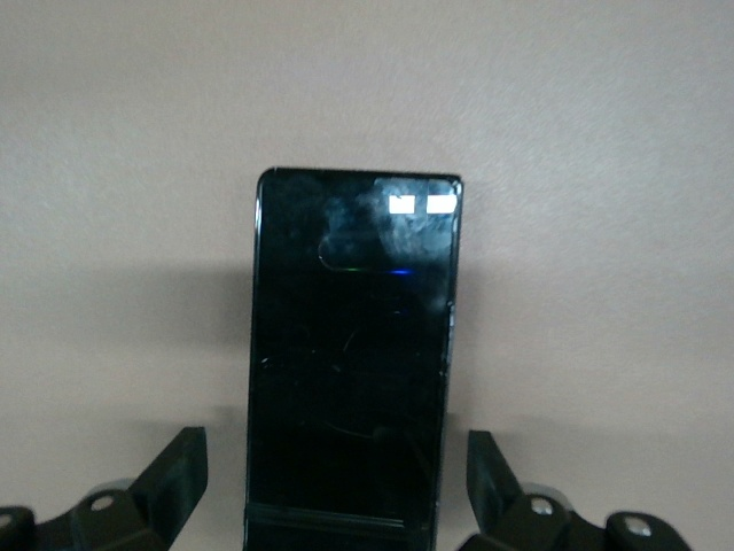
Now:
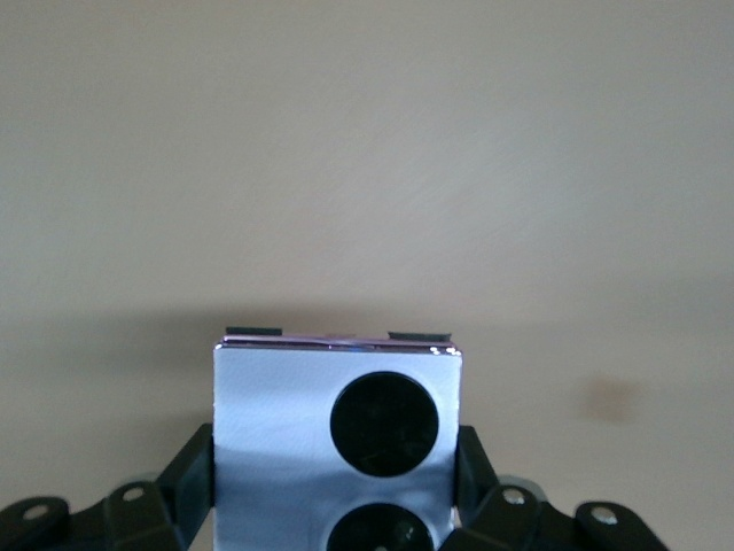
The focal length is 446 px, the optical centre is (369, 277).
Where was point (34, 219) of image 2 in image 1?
[72, 108]
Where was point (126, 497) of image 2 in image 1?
on the gripper
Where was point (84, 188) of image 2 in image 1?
[131, 68]
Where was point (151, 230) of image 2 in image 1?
[212, 126]
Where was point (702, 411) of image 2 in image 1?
out of view
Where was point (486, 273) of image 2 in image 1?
[682, 211]
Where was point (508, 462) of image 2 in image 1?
[685, 489]
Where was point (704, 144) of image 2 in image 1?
out of view
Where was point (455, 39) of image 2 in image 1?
out of view
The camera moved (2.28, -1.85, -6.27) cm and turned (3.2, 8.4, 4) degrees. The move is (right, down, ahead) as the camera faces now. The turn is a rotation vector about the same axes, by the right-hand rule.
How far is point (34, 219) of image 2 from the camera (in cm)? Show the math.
Same point in image 1: (72, 108)
Lens distortion: small
Corrected for the turn = (72, 108) rotated by (-3.2, -8.4, -4) degrees = (-38, 143)
Shift in y = 143 − 219 = -76 px
Pixels from centre = 143 − 277 = -134 px
Depth = (focal length × move down − pixels from centre × move ahead) ÷ shift = (446 × (-1.85) − (-134) × (-6.27)) ÷ (-76) = (-825.1 − 840.18) ÷ (-76) = -1665.28 ÷ (-76) = 21.9 cm
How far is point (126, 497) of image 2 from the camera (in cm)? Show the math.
Same point in image 1: it moves with the camera, so can't triangulate
Estimated depth ≈ 10.6 cm
